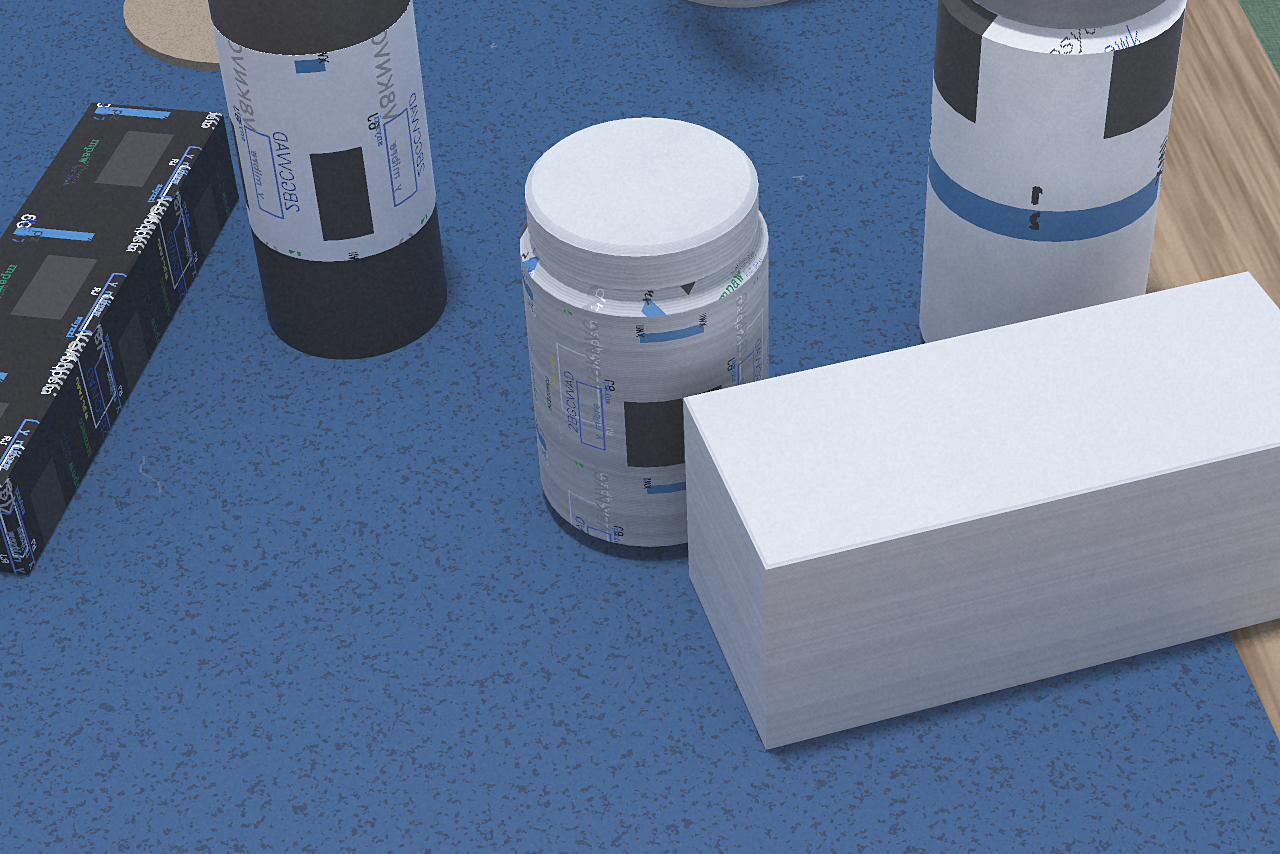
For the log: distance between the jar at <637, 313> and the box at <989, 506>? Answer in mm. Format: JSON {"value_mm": 105}
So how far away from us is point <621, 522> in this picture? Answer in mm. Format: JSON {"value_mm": 647}
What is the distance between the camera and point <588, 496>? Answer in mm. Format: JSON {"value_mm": 646}
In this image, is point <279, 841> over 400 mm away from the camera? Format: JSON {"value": true}
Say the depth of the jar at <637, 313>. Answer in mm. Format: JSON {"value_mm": 595}
